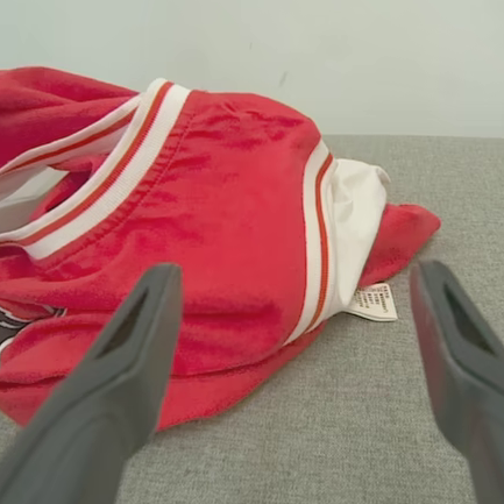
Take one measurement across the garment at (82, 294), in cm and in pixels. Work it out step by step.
Actual size ≈ 15.3 cm
Edge pixels: (2, 410), (223, 94)
Size in pixels = √((223 - 2)² + (410 - 94)²) = 386 px
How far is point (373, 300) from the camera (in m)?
0.271
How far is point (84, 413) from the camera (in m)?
0.077
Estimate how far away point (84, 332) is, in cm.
22.4
